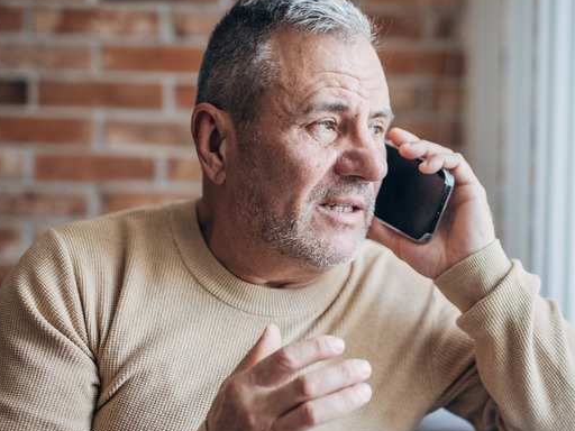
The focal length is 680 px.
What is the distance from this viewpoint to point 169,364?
1.03 m

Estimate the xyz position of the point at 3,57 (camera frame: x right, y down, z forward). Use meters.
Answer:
(-0.77, -0.43, 1.91)

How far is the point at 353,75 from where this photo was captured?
1043 millimetres

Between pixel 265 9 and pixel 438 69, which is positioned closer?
pixel 265 9

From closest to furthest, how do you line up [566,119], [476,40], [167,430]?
[167,430], [566,119], [476,40]

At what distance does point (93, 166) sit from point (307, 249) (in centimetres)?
108

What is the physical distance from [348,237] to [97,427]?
47cm

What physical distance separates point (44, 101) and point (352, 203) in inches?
46.5

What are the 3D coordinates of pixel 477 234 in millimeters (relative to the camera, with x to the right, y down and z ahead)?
(305, 30, 1073)

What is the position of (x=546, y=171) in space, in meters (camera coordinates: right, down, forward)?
(0.58, -0.10, 1.50)

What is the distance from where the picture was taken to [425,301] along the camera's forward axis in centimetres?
118

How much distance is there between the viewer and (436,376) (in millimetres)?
1137

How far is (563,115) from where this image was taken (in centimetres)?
143

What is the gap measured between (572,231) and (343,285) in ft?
1.78

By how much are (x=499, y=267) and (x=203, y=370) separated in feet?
1.57

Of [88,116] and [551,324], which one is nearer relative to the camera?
[551,324]

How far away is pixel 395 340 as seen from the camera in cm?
114

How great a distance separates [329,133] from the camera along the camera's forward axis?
1.05 m

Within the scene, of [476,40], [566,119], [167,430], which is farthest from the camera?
[476,40]

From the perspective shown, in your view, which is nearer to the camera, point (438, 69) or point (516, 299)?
point (516, 299)

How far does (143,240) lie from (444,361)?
54 centimetres

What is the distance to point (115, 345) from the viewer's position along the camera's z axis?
3.36 ft

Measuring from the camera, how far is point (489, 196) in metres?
1.86
